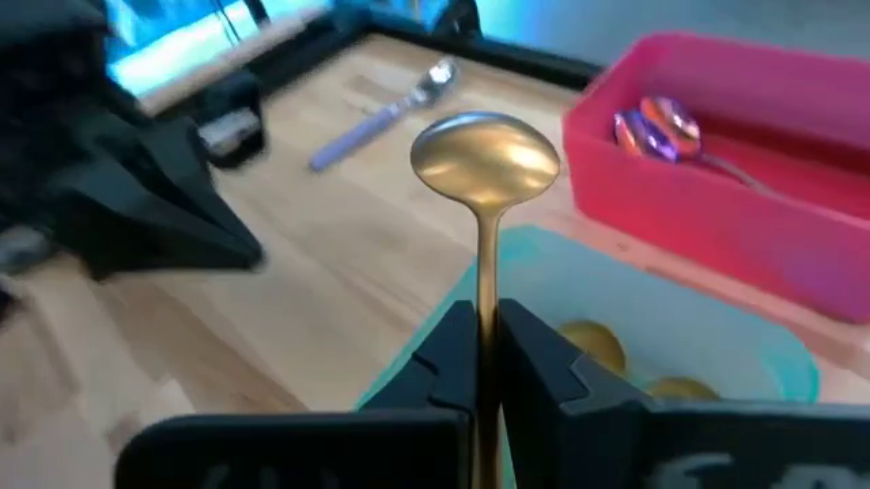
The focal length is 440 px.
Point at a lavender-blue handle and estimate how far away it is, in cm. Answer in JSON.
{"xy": [373, 127], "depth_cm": 39.5}
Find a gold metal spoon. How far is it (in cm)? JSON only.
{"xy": [590, 337], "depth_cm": 21.1}
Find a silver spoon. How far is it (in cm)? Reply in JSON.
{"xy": [437, 82], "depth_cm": 41.5}
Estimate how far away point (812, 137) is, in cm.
27.9
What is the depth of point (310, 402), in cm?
24.0
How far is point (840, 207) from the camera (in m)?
0.258
